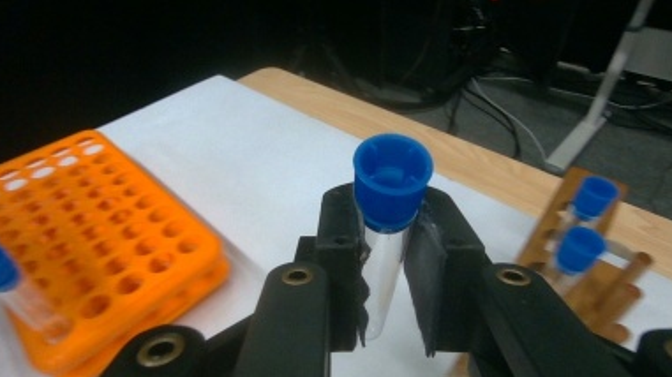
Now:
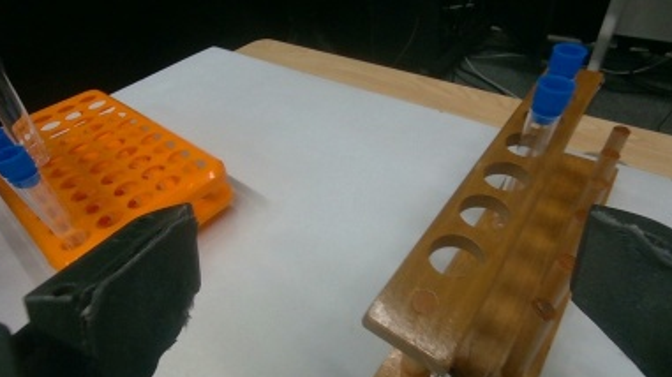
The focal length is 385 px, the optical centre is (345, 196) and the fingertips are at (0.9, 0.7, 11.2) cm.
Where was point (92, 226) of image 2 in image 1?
[77, 313]
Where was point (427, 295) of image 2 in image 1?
out of view
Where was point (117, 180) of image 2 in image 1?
[109, 252]
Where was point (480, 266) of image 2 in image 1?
out of view
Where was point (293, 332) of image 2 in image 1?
out of view
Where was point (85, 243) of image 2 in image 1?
[69, 338]
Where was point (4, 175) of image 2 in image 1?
out of view
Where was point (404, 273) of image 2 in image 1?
out of view
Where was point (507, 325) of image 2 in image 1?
out of view
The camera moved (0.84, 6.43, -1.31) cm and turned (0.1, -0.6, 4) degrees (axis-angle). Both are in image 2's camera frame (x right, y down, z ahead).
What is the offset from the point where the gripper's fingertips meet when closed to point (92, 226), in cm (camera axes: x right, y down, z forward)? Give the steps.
In image 1: (77, 313)
Lens distortion: small
Without the rotation = (77, 313) rotated by (-0.1, 0.6, -4) degrees = (92, 331)
Disparity in y = 331 - 226 = 105 px
Pixels from centre = 331 - 196 = 135 px
Depth = (focal length × move down - pixels from centre × move ahead) / disparity = (385 × 6.43 - 135 × (-1.31)) / 105 = (2475.55 - (-176.85)) / 105 = 2652.4 / 105 = 25.3 cm
Right of the camera ≈ -16.8 cm
Down from the camera ≈ 2.0 cm
Offset = (right, down, depth) - fingertips = (-16.8, 2.0, 25.3) - (0.9, 0.7, 11.2) = (-17.7, 1.3, 14.1) cm
Between the fingers? no
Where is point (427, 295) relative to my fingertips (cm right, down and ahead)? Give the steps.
In image 1: out of view, so can't triangulate
Estimated depth ≈ 14.8 cm
Right of the camera = (x - centre x) × depth / focal length = (427 - 345) × 14.8 / 385 = 3.2 cm
Down from the camera = (y - centre y) × depth / focal length = (295 - 196) × 14.8 / 385 = 3.8 cm
Offset = (right, down, depth) - fingertips = (3.2, 3.8, 14.8) - (0.9, 0.7, 11.2) = (2.3, 3.1, 3.6) cm
Between the fingers? no
